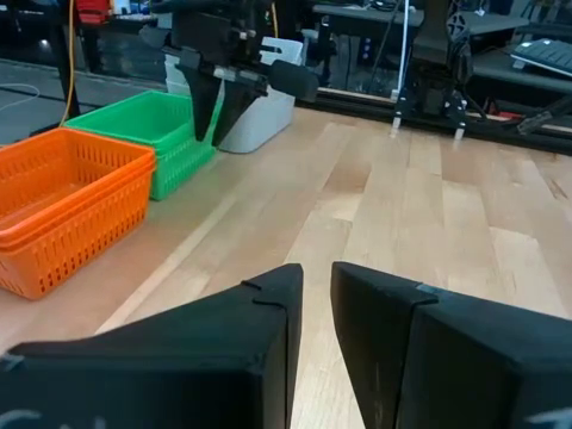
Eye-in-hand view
**Question:** I need to know if the spot at 479,37 is closer than 50 cm to the camera. (Y/N)
**Answer:** N

**Question:** Distance from camera: which is greater, the spot at 383,328 or the spot at 42,95?
**Answer:** the spot at 42,95

**Question:** Is it the spot at 26,206 or the spot at 78,306 that's farther from the camera?
**Answer:** the spot at 26,206

**Question:** For my depth test, please say which of the spot at 167,325 and the spot at 263,228 is the farther object.
**Answer:** the spot at 263,228

